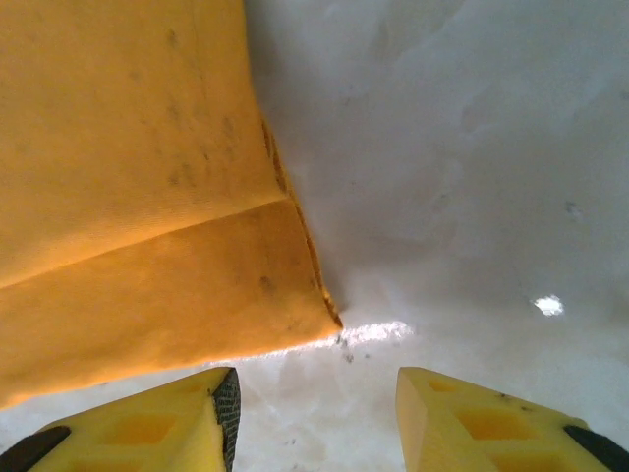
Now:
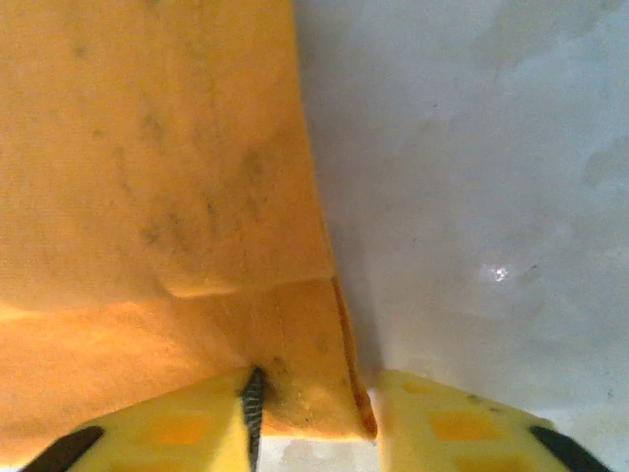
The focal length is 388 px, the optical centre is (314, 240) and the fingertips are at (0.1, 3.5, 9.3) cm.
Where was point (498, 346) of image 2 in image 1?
[429, 263]
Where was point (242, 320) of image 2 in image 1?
[234, 240]
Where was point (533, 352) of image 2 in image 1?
[456, 267]
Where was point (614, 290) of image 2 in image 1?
[505, 209]
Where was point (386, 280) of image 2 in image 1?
[338, 216]
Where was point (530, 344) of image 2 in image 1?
[452, 260]
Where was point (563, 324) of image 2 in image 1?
[474, 241]
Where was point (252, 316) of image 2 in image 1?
[240, 236]
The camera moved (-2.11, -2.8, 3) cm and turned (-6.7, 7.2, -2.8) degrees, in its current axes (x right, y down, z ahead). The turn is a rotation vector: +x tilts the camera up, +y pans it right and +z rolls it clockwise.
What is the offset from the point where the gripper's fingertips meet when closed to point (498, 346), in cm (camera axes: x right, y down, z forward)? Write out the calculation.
In image 1: (429, 263)
Lens distortion: small
Without the rotation = (429, 263) rotated by (6.7, -7.2, 2.8) degrees = (377, 222)
Disparity in y = 222 − 346 = -124 px
Pixels from centre = 222 − 240 = -18 px
Depth = (focal length × move down − pixels from centre × move ahead) ÷ disparity = (388 × (-2.8) − (-18) × 3) ÷ (-124) = (-1086.4 − (-54)) ÷ (-124) = -1032.4 ÷ (-124) = 8.3 cm
Right of the camera = (x − centre x) × depth ÷ focal length = (498 − 314) × 8.3 ÷ 388 = 3.9 cm
Down from the camera = (y − centre y) × depth ÷ focal length = (346 − 240) × 8.3 ÷ 388 = 2.3 cm
From the fingertips = (right, down, depth) − fingertips = (3.9, 2.3, 8.3) − (0.1, 3.5, 9.3) = (3.8, -1.2, -1.0) cm
Between the fingers? maybe
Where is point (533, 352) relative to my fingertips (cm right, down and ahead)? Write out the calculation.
In image 1: (456, 267)
Lens distortion: small
Without the rotation = (456, 267) rotated by (6.7, -7.2, 2.8) degrees = (402, 227)
Disparity in x = 402 − 533 = -131 px
Pixels from centre = 402 − 314 = 88 px
Depth = (focal length × move right − pixels from centre × move ahead) ÷ disparity = (388 × (-2.11) − 88 × 3) ÷ (-131) = (-818.68 − 264) ÷ (-131) = -1082.68 ÷ (-131) = 8.3 cm
Right of the camera = (x − centre x) × depth ÷ focal length = (533 − 314) × 8.3 ÷ 388 = 4.7 cm
Down from the camera = (y − centre y) × depth ÷ focal length = (352 − 240) × 8.3 ÷ 388 = 2.4 cm
From the fingertips = (right, down, depth) − fingertips = (4.7, 2.4, 8.3) − (0.1, 3.5, 9.3) = (4.6, -1.1, -1.0) cm
Between the fingers? maybe
